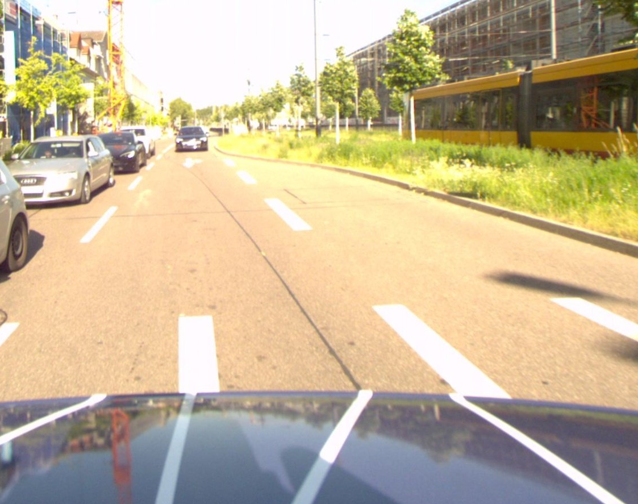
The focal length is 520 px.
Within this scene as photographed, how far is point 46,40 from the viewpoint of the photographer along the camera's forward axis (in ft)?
104

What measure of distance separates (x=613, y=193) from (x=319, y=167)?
9.89m

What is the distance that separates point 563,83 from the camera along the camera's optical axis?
673 inches

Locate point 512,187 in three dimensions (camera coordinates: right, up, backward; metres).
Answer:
(3.58, 1.34, -11.24)

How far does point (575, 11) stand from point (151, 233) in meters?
68.8

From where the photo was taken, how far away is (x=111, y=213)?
9548 millimetres

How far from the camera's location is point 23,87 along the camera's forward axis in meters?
24.5

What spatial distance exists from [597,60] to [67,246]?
16.2 meters

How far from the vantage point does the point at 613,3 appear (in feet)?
32.4

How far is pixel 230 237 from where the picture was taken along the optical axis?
25.5 feet

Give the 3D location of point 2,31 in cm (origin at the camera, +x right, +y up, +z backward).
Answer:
(-1986, 1346, -2733)

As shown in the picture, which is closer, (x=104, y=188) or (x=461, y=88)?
(x=104, y=188)

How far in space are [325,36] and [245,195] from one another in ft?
77.3

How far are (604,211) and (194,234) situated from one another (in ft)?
19.4

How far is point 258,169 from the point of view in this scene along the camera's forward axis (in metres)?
18.3

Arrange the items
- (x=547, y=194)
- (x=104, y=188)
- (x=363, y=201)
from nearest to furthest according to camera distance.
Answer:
(x=547, y=194) → (x=363, y=201) → (x=104, y=188)

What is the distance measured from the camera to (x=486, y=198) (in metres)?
10.3

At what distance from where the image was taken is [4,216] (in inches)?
193

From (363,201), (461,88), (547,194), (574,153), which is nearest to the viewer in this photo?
(547,194)

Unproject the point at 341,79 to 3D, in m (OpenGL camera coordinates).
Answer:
(1.14, 9.06, -27.41)

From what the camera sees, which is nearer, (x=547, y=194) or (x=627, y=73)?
(x=547, y=194)

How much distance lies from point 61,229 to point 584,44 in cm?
6764

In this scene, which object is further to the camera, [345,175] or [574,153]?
[574,153]
